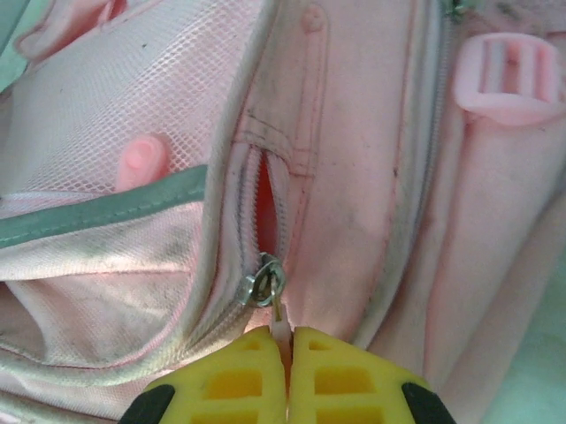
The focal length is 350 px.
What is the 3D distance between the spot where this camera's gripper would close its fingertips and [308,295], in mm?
34

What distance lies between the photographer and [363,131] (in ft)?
0.418

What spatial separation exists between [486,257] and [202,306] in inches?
4.53

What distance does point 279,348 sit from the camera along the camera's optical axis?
7.9 centimetres

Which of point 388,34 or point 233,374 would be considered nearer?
point 233,374

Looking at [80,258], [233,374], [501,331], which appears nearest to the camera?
[233,374]

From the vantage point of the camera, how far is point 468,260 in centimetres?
14.0

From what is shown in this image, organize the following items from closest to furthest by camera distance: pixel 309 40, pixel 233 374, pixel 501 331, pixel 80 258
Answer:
pixel 233 374, pixel 80 258, pixel 309 40, pixel 501 331

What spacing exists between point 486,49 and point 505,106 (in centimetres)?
2.3

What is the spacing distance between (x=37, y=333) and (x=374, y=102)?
0.449ft

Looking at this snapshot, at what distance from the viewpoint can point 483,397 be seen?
0.149 metres

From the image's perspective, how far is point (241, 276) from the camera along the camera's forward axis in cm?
8.7

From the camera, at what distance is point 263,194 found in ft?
0.322

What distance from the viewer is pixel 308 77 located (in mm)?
121

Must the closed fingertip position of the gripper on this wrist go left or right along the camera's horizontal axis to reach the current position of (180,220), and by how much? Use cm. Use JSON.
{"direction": "left", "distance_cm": 2.8}

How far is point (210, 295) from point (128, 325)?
0.030 meters

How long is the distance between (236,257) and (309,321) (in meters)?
0.051

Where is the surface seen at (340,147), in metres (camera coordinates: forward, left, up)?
(0.126, -0.021, 0.025)

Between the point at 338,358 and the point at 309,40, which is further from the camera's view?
the point at 309,40

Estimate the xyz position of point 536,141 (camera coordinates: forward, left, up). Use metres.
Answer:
(0.136, -0.100, 0.029)

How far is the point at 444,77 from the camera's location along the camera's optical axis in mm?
135

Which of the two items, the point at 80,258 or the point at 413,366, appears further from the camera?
the point at 413,366

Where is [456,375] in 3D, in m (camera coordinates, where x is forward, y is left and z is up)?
(0.147, -0.074, -0.068)

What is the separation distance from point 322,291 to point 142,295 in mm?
61

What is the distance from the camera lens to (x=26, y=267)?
0.337 feet

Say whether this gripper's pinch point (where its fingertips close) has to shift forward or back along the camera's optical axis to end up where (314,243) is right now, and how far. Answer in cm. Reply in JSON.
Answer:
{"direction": "forward", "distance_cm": 3.2}

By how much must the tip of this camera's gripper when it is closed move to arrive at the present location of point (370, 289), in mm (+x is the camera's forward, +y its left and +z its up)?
(33, -31, 9)
